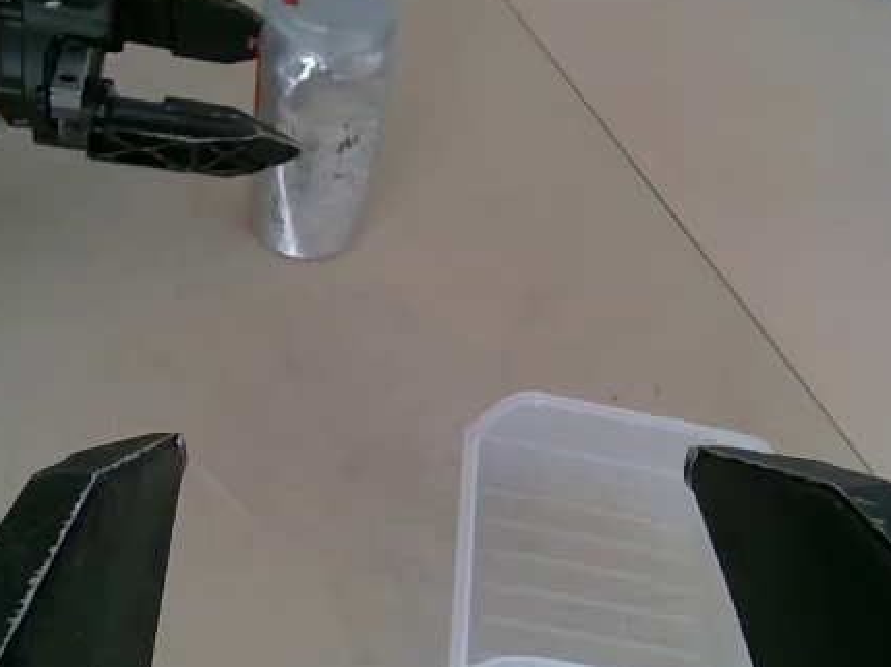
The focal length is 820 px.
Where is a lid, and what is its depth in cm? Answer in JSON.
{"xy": [328, 11], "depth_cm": 30.2}
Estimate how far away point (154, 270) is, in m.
0.351
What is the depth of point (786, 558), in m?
0.082
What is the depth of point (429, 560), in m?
0.285
